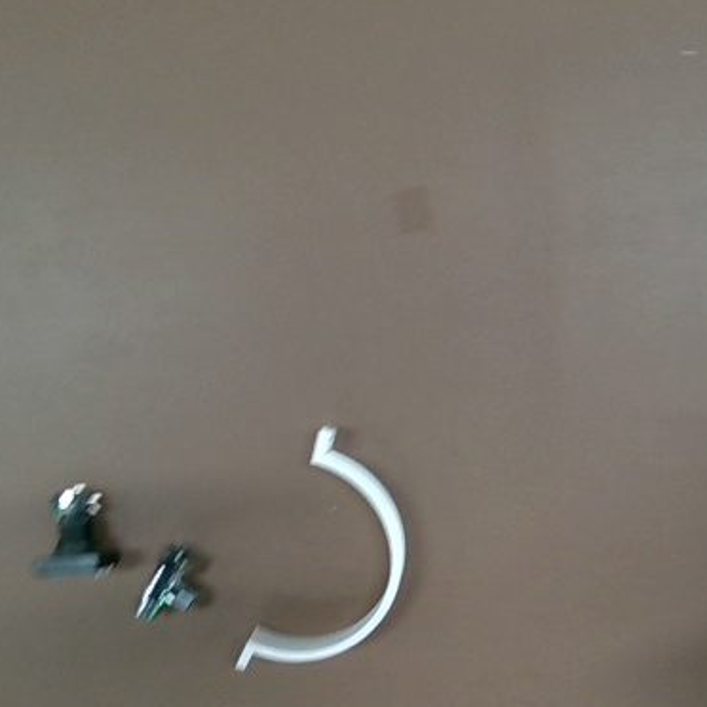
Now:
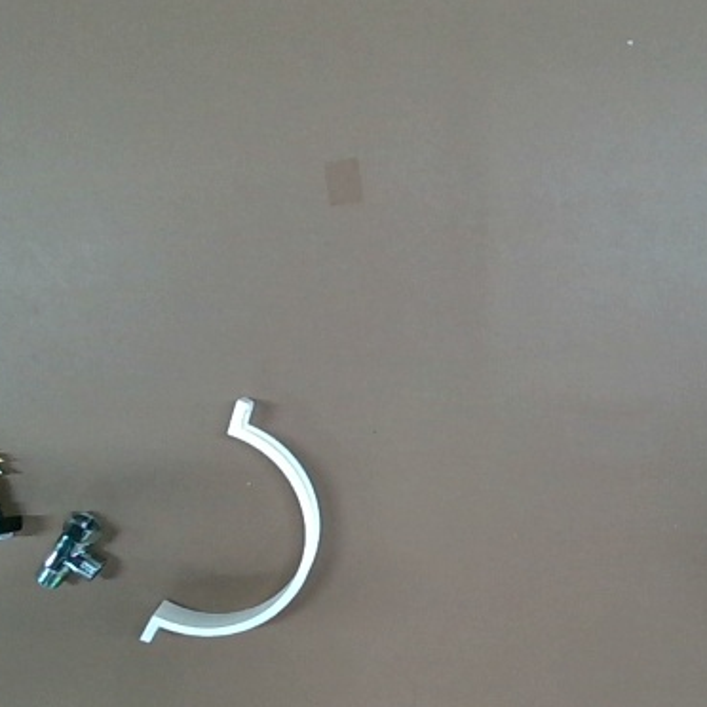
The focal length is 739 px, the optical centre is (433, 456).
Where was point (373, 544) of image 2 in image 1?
[457, 563]
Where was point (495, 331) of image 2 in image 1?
[568, 347]
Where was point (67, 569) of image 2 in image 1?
[163, 601]
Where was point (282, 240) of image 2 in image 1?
[356, 271]
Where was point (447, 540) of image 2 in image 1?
[531, 556]
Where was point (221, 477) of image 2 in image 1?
[307, 505]
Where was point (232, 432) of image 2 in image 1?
[316, 460]
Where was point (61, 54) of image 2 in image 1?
[140, 110]
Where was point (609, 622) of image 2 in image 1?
[697, 630]
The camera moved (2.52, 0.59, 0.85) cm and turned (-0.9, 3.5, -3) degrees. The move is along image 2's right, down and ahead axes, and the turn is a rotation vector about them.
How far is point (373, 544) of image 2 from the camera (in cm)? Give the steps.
In image 1: (457, 563)
Lens distortion: small
With the camera's turn undone = (457, 563) rotated by (0.9, -3.5, 3) degrees = (407, 551)
Shift in x = 407 − 373 = 34 px
Pixels from centre = 407 − 433 = -26 px
Depth = (focal length × move right − pixels from centre × move ahead) ÷ shift = (739 × 2.52 − (-26) × 0.85) ÷ 34 = (1862.28 − (-22.1)) ÷ 34 = 1884.38 ÷ 34 = 55.4 cm
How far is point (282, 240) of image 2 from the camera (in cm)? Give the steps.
In image 1: (356, 271)
Lens distortion: small
With the camera's turn undone = (356, 271) rotated by (0.9, -3.5, 3) degrees = (320, 252)
Shift in x = 320 − 282 = 38 px
Pixels from centre = 320 − 433 = -113 px
Depth = (focal length × move right − pixels from centre × move ahead) ÷ shift = (739 × 2.52 − (-113) × 0.85) ÷ 38 = (1862.28 − (-96.05)) ÷ 38 = 1958.33 ÷ 38 = 51.5 cm
